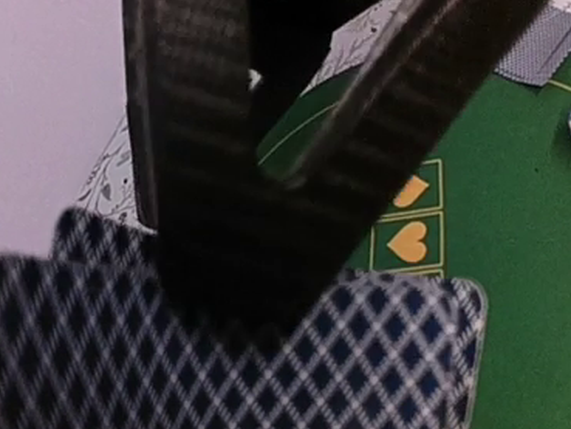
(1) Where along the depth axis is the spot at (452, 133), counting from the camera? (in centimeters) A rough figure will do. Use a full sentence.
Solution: In this image, the depth of the spot at (452, 133) is roughly 40 centimeters.
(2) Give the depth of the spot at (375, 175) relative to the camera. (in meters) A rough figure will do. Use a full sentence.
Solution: In camera coordinates, the spot at (375, 175) has a depth of 0.05 meters.
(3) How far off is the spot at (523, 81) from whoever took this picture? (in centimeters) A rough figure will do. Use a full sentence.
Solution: The distance between the lens and the spot at (523, 81) is 38 centimeters.
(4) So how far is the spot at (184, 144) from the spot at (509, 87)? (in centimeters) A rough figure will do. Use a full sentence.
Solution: The direct distance between the spot at (184, 144) and the spot at (509, 87) works out to 40 centimeters.
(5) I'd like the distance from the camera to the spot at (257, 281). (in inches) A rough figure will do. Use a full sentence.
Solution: From where the picture was taken, the spot at (257, 281) is about 2 inches away.
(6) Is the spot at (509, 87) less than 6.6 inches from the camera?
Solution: no
